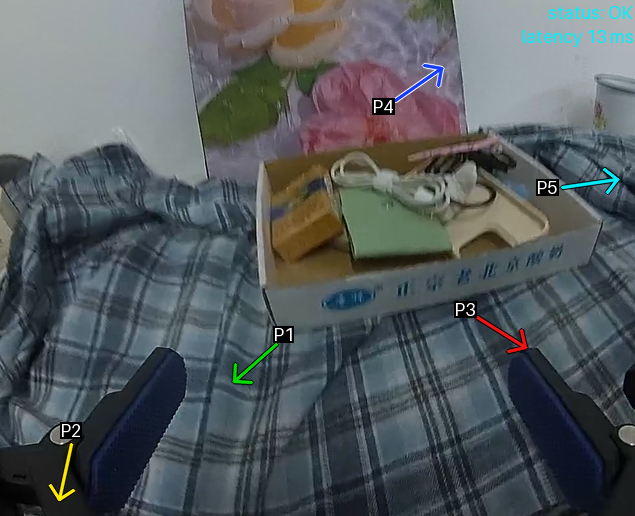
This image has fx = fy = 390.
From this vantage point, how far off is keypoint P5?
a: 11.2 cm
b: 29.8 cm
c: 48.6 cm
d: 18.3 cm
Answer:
b
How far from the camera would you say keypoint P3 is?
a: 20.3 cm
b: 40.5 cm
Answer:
a
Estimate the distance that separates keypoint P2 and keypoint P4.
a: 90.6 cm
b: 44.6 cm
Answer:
b
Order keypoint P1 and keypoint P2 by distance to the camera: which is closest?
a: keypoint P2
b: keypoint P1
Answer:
a
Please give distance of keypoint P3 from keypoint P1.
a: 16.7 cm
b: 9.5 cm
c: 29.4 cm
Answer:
a
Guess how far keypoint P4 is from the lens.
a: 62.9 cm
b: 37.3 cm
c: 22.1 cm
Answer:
b
